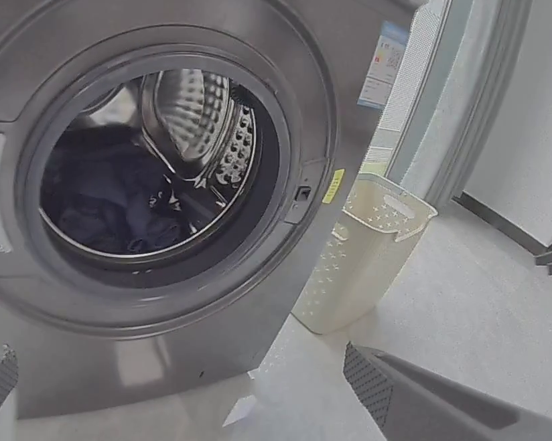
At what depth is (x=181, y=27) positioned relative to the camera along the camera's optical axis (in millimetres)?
266

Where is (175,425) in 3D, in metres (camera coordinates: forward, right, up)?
(0.588, -0.166, -0.388)

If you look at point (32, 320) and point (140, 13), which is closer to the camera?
point (140, 13)

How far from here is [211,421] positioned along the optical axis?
625mm

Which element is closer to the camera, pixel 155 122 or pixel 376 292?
pixel 155 122

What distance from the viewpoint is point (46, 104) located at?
0.232 metres

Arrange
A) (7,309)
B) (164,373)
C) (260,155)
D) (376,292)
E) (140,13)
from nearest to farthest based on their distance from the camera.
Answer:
(140,13), (7,309), (260,155), (164,373), (376,292)

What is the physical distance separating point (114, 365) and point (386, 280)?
0.776 m

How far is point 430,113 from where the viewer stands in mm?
1881

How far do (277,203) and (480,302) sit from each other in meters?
1.302

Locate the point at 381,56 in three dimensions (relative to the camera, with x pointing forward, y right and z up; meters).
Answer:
(0.419, 0.142, 0.201)

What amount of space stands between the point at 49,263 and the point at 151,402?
1.368 ft

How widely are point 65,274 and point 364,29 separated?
1.465 feet

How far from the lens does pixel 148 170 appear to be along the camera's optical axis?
0.530m

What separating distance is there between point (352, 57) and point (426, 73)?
1.800m

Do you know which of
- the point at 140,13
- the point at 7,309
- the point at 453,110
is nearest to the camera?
the point at 140,13

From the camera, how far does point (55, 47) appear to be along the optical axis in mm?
211

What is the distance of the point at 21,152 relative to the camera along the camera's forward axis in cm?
24.1

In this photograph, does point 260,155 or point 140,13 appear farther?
point 260,155

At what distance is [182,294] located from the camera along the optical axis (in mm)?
471

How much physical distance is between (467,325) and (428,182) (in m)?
0.959

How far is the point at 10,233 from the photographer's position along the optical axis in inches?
10.77

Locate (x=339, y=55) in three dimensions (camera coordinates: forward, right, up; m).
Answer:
(0.378, 0.079, 0.184)
